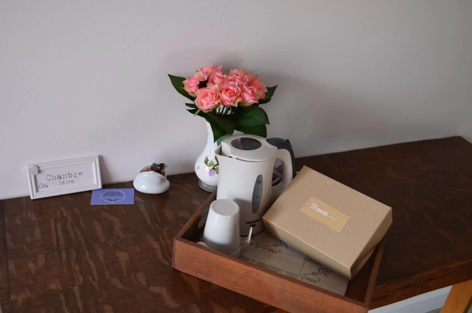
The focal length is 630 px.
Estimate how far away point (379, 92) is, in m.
1.611
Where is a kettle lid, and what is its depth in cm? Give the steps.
Pixel: (248, 148)
Opposite edges: (221, 145), (276, 151)
Size in the image = √((276 - 221)² + (151 - 145)²) = 55 px
Real size ≈ 10.7 cm
Depth = focal length × real size / size in the image = 630 × 10.7 / 55 = 122.6 cm
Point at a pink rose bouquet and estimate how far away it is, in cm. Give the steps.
Pixel: (226, 100)
Opposite edges: (169, 76), (268, 119)
Size in the image = √((268 - 169)² + (119 - 76)²) = 108 px
Real size ≈ 21.9 cm
Depth = focal length × real size / size in the image = 630 × 21.9 / 108 = 127.8 cm
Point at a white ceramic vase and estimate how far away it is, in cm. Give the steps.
Pixel: (208, 163)
Opposite edges: (207, 190), (209, 123)
Size in the image = √((209 - 207)² + (190 - 123)²) = 67 px
Real size ≈ 14.8 cm
Depth = focal length × real size / size in the image = 630 × 14.8 / 67 = 139.2 cm
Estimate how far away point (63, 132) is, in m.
1.312
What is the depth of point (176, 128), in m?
1.412
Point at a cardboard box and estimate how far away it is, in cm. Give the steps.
Pixel: (328, 222)
Opposite edges: (275, 201), (378, 241)
Size in the image = √((378 - 275)² + (241 - 201)²) = 110 px
Real size ≈ 20.9 cm
Depth = focal length × real size / size in the image = 630 × 20.9 / 110 = 119.7 cm
